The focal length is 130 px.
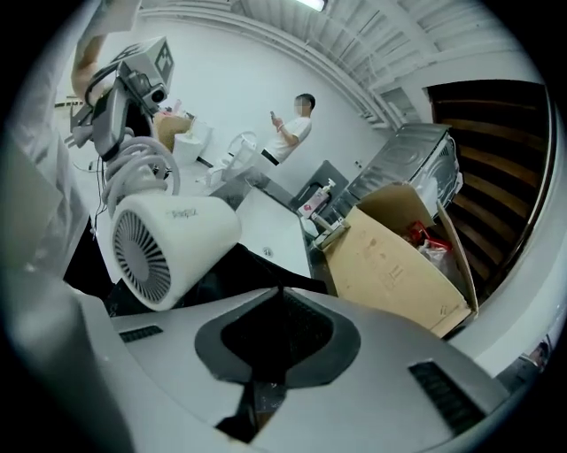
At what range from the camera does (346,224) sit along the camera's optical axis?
19.89 inches

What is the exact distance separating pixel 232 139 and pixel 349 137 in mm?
2062

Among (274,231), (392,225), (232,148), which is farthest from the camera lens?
(232,148)

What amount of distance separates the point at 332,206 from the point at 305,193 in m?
1.255

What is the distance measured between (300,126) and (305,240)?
1.342 meters

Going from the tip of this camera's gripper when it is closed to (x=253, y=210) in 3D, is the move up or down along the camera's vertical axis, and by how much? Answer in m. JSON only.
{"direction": "up", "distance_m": 0.104}

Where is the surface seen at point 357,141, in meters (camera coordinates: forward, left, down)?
(2.029, -1.342, -1.524)

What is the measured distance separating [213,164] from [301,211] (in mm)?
2267

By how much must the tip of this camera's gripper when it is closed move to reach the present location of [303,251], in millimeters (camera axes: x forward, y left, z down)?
(396, -81, 53)

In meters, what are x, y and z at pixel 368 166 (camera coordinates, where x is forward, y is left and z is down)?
(0.957, -0.711, -0.482)

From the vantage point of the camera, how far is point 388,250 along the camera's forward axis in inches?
12.09

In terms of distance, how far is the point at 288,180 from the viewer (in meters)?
2.343

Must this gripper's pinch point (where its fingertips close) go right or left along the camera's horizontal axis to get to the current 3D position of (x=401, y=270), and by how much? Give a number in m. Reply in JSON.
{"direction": "right", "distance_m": 0.290}

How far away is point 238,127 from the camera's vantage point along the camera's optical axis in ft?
6.274

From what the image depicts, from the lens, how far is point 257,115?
1832 mm

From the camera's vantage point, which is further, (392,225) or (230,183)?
(392,225)

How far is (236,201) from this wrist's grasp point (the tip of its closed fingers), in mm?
374

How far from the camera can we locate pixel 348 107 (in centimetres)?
174.6

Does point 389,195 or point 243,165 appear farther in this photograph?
point 243,165

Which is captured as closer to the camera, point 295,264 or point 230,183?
point 295,264

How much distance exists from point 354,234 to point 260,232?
34.0 centimetres

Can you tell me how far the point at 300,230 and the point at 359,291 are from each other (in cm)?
36.8

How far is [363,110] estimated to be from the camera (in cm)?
164.2

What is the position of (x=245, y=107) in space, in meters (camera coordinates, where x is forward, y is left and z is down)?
(1.757, 0.635, -1.948)

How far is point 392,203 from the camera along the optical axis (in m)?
0.477

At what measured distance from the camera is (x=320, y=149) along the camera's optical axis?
210.9cm

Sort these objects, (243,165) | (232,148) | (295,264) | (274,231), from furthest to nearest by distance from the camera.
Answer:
(232,148) → (243,165) → (274,231) → (295,264)
